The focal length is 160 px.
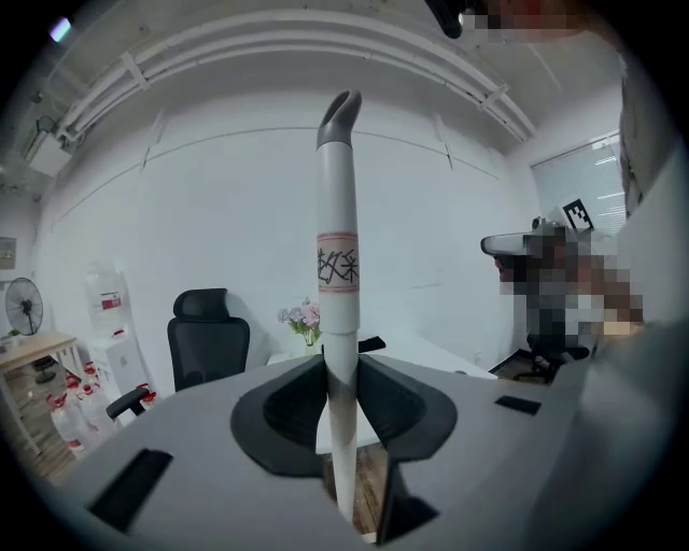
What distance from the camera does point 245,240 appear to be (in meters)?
0.809

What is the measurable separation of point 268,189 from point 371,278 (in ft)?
2.614

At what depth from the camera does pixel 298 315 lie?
64.0cm

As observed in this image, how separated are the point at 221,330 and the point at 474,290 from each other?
1795 millimetres

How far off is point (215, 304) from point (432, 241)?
1374 millimetres

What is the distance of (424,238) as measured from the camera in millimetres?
1027

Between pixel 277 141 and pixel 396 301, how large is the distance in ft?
4.205

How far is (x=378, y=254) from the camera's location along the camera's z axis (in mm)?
960

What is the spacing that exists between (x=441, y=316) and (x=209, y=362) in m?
1.502

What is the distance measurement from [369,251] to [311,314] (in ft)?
1.736

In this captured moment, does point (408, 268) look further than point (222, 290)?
Yes

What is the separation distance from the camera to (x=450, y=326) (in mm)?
1100

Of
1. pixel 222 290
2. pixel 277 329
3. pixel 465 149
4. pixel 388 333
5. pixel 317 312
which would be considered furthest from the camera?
pixel 465 149

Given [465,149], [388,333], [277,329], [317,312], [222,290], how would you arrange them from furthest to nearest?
[465,149] > [388,333] > [277,329] > [222,290] > [317,312]

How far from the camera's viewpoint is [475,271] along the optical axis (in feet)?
3.765

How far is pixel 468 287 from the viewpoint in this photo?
1133mm

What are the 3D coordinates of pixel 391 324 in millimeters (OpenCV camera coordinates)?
(310, 317, 992)

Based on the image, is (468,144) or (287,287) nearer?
(287,287)

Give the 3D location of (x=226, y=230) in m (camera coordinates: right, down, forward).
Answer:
(-0.654, -0.250, 0.784)

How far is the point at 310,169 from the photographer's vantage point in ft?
2.832

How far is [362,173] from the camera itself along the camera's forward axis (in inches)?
36.45

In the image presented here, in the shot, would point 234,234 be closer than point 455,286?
Yes

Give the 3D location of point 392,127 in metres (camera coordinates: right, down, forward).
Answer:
(0.386, -1.152, 0.974)
